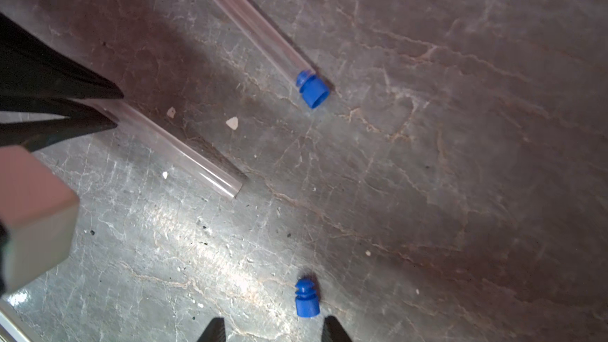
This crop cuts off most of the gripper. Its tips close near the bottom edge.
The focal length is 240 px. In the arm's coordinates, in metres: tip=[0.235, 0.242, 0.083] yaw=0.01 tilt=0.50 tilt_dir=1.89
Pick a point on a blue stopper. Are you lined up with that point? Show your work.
Blue stopper: pixel (306, 295)
Where the gripper would land: (290, 278)
Gap right in the picture ≈ 0.012 m
Gap up in the picture ≈ -0.007 m
Picture right, in the arm's axes = (cos(yaw), sin(yaw)) = (cos(0.01), sin(0.01)) = (1.000, 0.010)
Picture up, in the arm's axes = (-sin(yaw), cos(yaw)) = (-0.010, 1.000)
Move = gap right × picture right + gap up × picture up = 0.012 × (1.000, 0.010) + (-0.007) × (-0.010, 1.000) = (0.012, -0.007) m
Target = tip + move = (0.235, 0.242) + (0.012, -0.007) = (0.247, 0.235) m
Distance to move = √(0.012² + (-0.007)²) = 0.014 m
Lined up (within 0.02 m)? 0.014 < 0.02, so yes
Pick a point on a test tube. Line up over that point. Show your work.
Test tube: pixel (276, 51)
Where the gripper would land: (290, 278)
Gap right in the picture ≈ -0.009 m
Gap up in the picture ≈ 0.146 m
Picture right, in the arm's axes = (cos(yaw), sin(yaw)) = (cos(0.01), sin(0.01)) = (1.000, 0.010)
Picture up, in the arm's axes = (-sin(yaw), cos(yaw)) = (-0.010, 1.000)
Move = gap right × picture right + gap up × picture up = -0.009 × (1.000, 0.010) + 0.146 × (-0.010, 1.000) = (-0.010, 0.146) m
Target = tip + move = (0.235, 0.242) + (-0.010, 0.146) = (0.225, 0.388) m
Distance to move = √((-0.010)² + 0.146²) = 0.146 m
Lined up already (within 0.02 m)? 0.146 ≥ 0.02, so no
